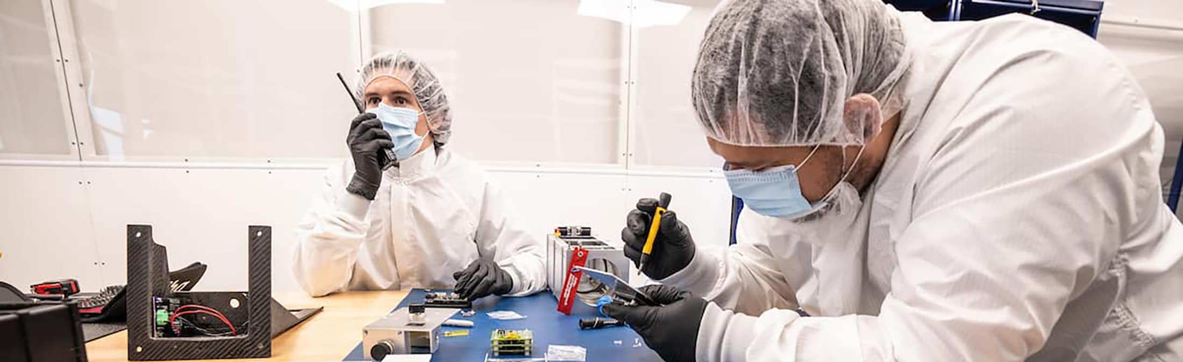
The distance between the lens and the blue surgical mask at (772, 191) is 715 millimeters.
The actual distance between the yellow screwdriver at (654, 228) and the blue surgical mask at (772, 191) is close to 211 millimeters.
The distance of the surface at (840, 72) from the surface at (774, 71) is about 77 millimeters.
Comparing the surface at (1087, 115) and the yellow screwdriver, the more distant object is the yellow screwdriver.
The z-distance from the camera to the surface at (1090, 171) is 540 millimeters.
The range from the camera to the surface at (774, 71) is 637 millimeters.
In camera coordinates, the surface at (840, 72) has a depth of 632 millimeters.
